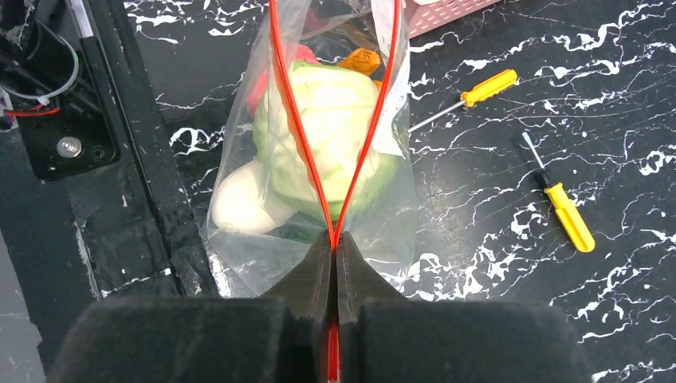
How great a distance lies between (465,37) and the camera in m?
0.398

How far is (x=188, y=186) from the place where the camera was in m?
0.330

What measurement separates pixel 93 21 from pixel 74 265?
0.773 ft

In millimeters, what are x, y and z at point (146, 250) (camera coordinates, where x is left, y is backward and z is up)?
(178, -318, -51)

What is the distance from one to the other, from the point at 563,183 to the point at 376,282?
1.293 ft

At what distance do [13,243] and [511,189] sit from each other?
1.594 ft

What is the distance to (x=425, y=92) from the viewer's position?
38.1cm

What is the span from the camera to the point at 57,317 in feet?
0.973

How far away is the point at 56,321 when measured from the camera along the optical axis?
0.970 feet

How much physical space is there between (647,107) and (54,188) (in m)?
0.663

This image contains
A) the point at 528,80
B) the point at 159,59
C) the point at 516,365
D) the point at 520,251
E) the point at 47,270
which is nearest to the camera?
the point at 516,365

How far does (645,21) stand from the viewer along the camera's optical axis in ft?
1.457

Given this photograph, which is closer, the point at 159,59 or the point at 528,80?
the point at 159,59

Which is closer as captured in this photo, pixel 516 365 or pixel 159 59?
pixel 516 365

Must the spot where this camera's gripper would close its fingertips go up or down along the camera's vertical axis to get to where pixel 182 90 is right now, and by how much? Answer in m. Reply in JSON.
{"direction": "up", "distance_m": 0.122}

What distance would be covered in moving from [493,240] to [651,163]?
0.237 meters

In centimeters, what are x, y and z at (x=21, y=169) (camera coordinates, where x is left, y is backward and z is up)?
(28.5, -30.7, 2.3)

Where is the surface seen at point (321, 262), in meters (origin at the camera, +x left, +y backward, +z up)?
(0.005, -0.105, -0.021)

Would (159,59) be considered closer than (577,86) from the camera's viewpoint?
Yes

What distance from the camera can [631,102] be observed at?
0.425 meters

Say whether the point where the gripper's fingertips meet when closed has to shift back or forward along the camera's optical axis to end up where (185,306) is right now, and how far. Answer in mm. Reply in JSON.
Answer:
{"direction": "back", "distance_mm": 115}

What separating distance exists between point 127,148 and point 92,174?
3.8 cm

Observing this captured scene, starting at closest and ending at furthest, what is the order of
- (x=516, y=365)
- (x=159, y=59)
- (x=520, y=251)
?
(x=516, y=365), (x=159, y=59), (x=520, y=251)

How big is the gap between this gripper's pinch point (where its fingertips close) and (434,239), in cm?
23.6

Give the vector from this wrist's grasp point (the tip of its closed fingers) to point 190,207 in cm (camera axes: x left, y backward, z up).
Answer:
(14.0, -18.0, 0.7)

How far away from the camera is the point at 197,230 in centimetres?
32.9

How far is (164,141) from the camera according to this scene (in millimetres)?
332
